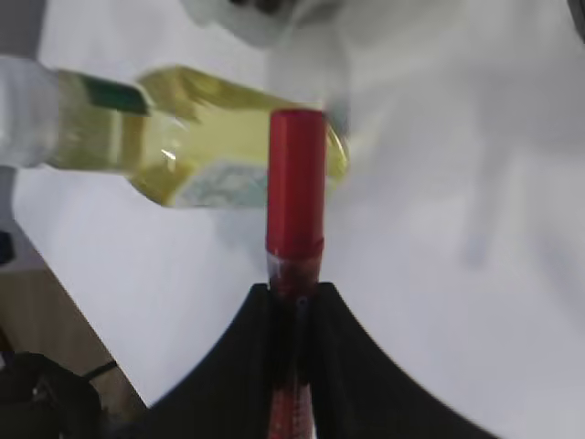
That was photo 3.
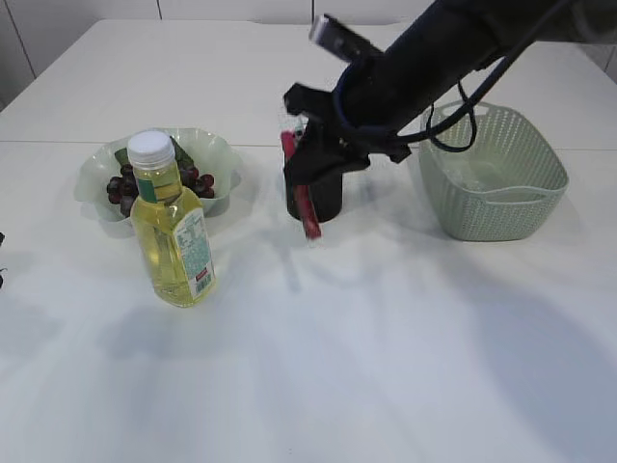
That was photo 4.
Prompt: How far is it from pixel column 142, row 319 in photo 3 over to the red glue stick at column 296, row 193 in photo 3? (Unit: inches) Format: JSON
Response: {"estimate_in": 16.2}

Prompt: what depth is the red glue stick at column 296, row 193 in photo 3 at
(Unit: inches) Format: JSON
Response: {"estimate_in": 3.9}

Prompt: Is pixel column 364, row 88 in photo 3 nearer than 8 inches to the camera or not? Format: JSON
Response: {"estimate": false}

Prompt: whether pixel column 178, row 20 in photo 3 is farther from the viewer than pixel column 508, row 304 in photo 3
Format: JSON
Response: {"estimate": true}

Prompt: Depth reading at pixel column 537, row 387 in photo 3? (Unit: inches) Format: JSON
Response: {"estimate_in": 9.2}

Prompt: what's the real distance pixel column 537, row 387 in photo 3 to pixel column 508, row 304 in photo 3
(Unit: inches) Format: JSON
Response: {"estimate_in": 1.7}

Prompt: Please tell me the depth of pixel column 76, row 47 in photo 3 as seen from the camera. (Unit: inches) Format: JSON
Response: {"estimate_in": 20.9}

